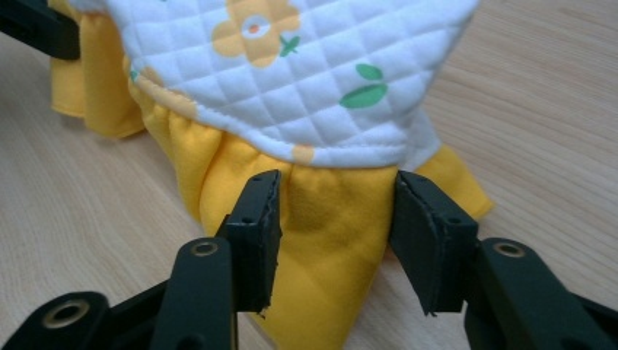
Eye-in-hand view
Question: Which one is deeper in the image, the spot at pixel x=300, y=187 or the spot at pixel x=217, y=266? Answer in a sentence.
Answer: Comparing the spot at pixel x=300, y=187 and the spot at pixel x=217, y=266, the more distant object is the spot at pixel x=300, y=187.

Question: what depth is the spot at pixel x=216, y=276 at
Round it. Answer in a sentence.
Answer: Looking through the camera, the spot at pixel x=216, y=276 is about 6cm away.

Question: Find the distance between the spot at pixel x=274, y=166 and the camera. Round it. Use a full sentence.
Answer: The distance from the camera to the spot at pixel x=274, y=166 comes out to 10cm.

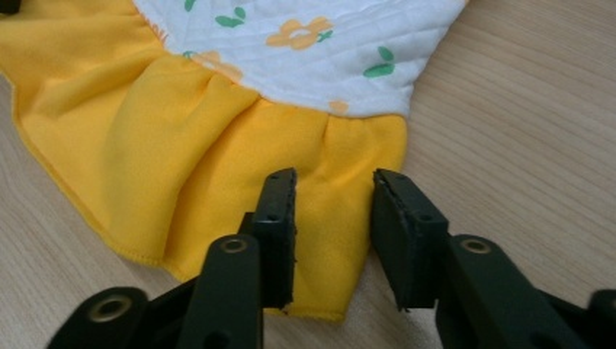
Question: Which one is deeper in the image, the spot at pixel x=475, y=316 or the spot at pixel x=180, y=86? Answer in a sentence.
Answer: Comparing the spot at pixel x=475, y=316 and the spot at pixel x=180, y=86, the more distant object is the spot at pixel x=180, y=86.

Question: what depth is the spot at pixel x=419, y=234 at
Round it. Answer in a sentence.
Answer: Looking through the camera, the spot at pixel x=419, y=234 is about 7cm away.

Question: Find the distance between the spot at pixel x=493, y=106 and the camera. Round it. Use a full sentence.
Answer: The distance from the camera to the spot at pixel x=493, y=106 comes out to 13cm.

